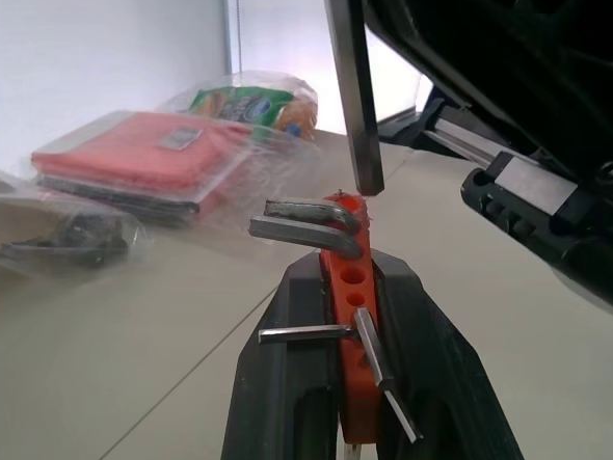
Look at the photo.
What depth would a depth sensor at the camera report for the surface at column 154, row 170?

Roughly 46.0 cm.

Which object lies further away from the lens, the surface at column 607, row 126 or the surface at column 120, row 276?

The surface at column 120, row 276.

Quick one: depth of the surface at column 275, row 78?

Roughly 77.1 cm.

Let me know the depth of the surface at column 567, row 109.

Roughly 6.9 cm.

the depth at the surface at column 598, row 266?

Roughly 7.6 cm.

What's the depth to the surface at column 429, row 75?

Roughly 7.4 cm.

